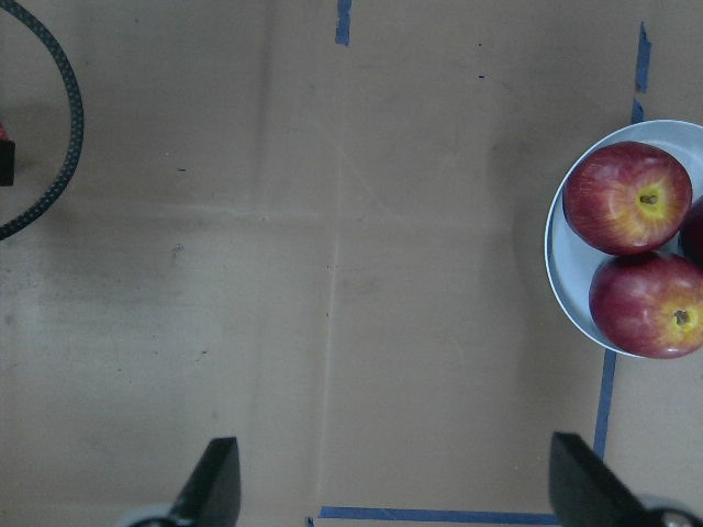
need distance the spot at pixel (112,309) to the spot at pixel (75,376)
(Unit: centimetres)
About 6.1 cm.
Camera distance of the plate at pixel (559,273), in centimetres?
About 40.3 cm.
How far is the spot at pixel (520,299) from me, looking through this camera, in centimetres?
About 41.2 cm.
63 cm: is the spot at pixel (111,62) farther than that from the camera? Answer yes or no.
No.
